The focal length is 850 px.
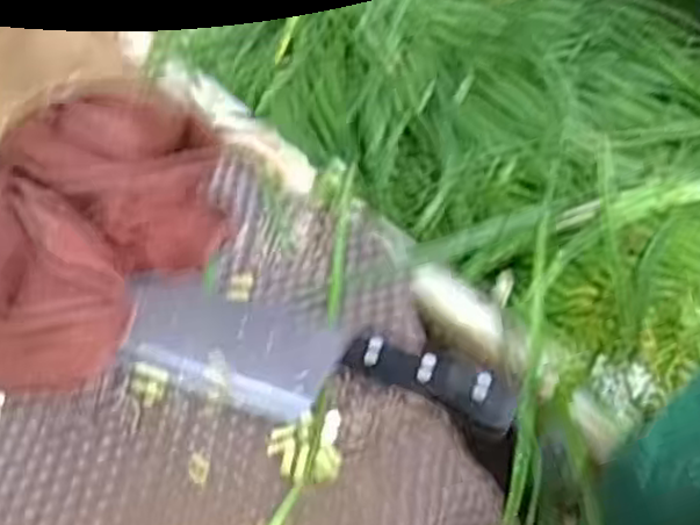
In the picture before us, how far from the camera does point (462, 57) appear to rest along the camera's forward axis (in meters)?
0.709

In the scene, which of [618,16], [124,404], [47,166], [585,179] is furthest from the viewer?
[618,16]

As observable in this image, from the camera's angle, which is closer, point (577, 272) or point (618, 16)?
point (577, 272)

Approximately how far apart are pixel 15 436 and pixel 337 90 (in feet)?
1.300

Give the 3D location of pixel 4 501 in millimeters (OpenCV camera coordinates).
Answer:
(-180, 124, 437)

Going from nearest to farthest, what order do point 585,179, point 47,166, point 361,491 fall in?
1. point 361,491
2. point 47,166
3. point 585,179

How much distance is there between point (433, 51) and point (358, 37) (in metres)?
0.069

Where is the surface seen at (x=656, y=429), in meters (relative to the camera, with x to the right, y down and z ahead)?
(0.156, 0.085, 0.439)

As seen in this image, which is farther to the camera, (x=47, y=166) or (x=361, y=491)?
(x=47, y=166)

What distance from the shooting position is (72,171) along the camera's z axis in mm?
531

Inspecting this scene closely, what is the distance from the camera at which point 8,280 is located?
48.1 centimetres

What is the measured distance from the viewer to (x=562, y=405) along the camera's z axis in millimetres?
476

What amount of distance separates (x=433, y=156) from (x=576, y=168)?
0.355ft

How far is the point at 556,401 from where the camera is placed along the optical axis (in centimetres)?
47.8

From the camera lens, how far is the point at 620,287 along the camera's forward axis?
0.529m

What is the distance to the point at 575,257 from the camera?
556 millimetres

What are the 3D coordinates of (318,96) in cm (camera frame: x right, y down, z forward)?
(-2.7, -14.2, 72.7)

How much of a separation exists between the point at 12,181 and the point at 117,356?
0.133 m

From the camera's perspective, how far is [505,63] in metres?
0.713

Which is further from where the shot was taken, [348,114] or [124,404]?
[348,114]

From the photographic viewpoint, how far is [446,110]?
66.7cm

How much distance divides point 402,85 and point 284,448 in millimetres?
359

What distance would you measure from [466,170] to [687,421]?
26.6 cm
